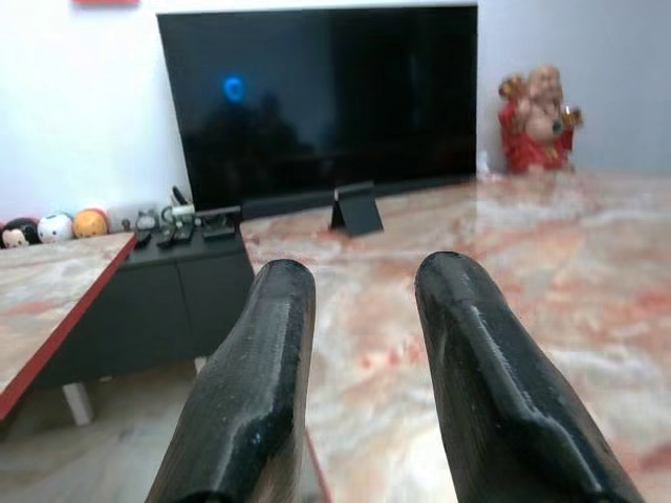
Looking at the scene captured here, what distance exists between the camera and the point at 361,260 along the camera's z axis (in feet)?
1.94

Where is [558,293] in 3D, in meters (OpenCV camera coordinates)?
(0.228, 0.045, 0.438)

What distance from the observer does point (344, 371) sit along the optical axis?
352 mm

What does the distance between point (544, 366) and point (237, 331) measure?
50 mm

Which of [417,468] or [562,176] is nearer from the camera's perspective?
[417,468]

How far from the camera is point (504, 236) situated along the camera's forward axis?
2.050 feet

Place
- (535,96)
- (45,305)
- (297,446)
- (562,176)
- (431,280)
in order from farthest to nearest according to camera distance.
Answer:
1. (535,96)
2. (562,176)
3. (45,305)
4. (431,280)
5. (297,446)

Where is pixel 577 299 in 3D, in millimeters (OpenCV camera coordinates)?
(240, 49, 424)

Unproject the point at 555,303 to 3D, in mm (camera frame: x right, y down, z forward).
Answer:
(215, 53, 420)

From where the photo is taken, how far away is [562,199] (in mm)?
791

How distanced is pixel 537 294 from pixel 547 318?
0.05 meters

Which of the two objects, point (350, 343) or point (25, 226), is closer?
point (350, 343)

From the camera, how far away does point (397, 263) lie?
0.57 meters

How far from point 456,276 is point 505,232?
60.3 centimetres

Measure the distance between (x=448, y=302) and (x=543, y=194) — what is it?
2.821 ft

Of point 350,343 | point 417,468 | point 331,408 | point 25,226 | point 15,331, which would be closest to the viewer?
point 417,468

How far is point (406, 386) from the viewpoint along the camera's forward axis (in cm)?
32.6

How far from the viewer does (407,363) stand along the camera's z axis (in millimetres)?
354

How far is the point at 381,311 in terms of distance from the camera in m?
0.44

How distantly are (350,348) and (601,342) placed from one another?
211 mm

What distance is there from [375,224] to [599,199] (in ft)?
1.37

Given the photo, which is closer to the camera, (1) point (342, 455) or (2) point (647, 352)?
(1) point (342, 455)

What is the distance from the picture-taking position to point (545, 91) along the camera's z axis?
1.56m
